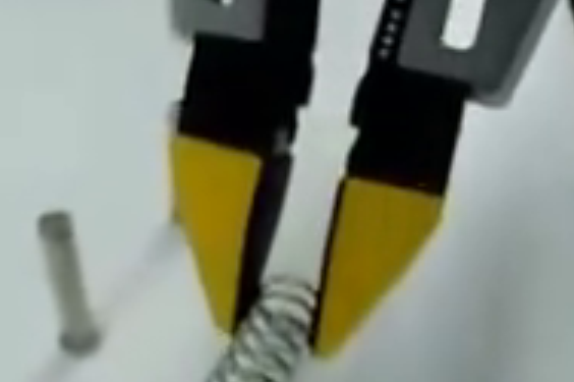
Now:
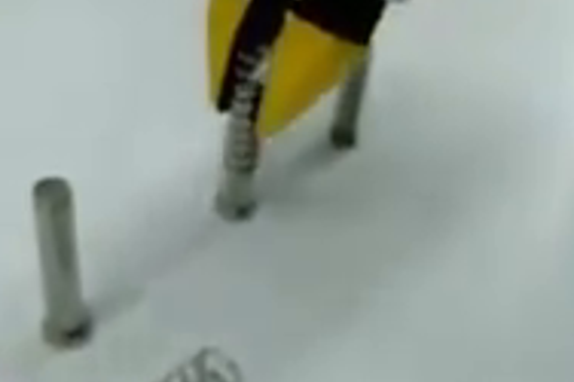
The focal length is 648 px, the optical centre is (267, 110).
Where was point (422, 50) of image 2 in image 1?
hidden
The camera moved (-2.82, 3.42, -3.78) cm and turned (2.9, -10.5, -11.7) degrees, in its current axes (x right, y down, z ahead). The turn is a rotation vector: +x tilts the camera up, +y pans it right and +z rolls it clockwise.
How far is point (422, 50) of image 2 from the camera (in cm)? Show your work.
Match in image 1: hidden, so can't triangulate
Depth by eye ~ 46.6 cm
